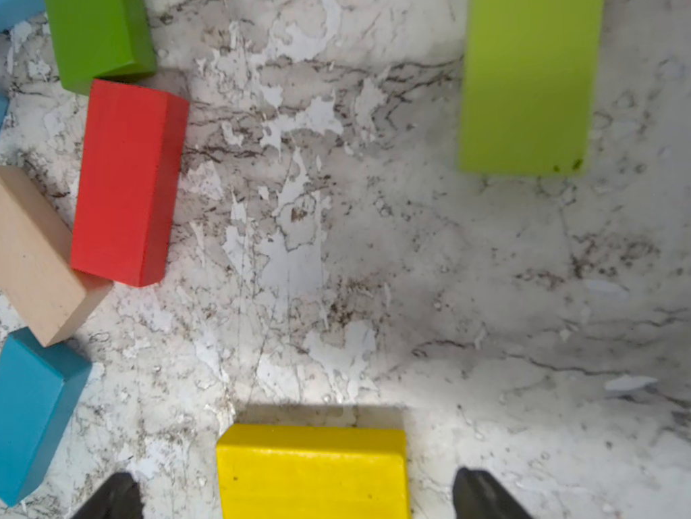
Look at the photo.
1. How much jaw opening does the red block seen at (132, 149) require (centimetres)? Digits only.
3
2. At what distance from the camera does the red block seen at (132, 149) appear (centimetres)? Digits only.
15
3. Taking depth into account, what's the distance between the red block seen at (132, 149) and the yellow block seen at (312, 484) (centimetres)? Digits only.
11
